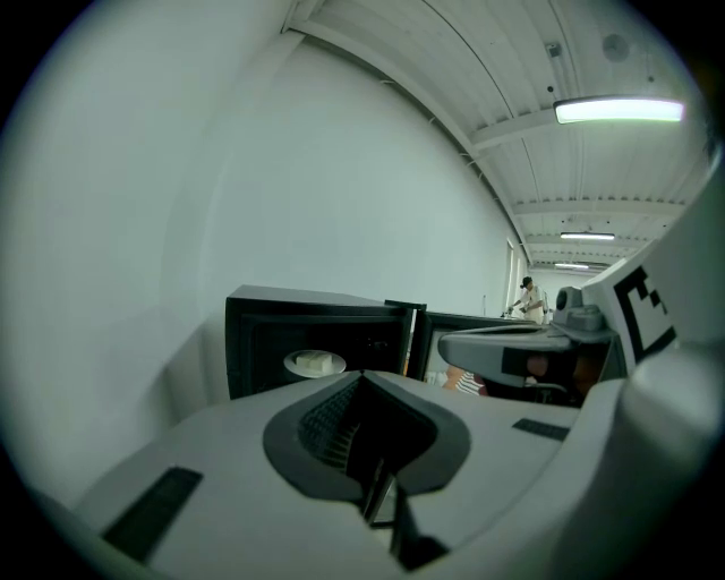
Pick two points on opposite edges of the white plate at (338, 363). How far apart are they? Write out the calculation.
Actual size ≈ 13.8 cm
Opposite edges: (284, 364), (346, 364)
Apparent size = 346 − 284 = 62 px
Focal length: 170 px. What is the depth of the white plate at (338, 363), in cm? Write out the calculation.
Distance from the camera = focal length × actual size ÷ apparent size = 170 × 13.8 ÷ 62 = 37.8 cm
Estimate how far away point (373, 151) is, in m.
0.846
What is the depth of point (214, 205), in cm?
46.0
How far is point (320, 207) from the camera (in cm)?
70.9
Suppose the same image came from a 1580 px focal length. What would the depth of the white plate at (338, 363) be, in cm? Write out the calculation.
Distance from the camera = focal length × actual size ÷ apparent size = 1580 × 13.8 ÷ 62 = 351.7 cm
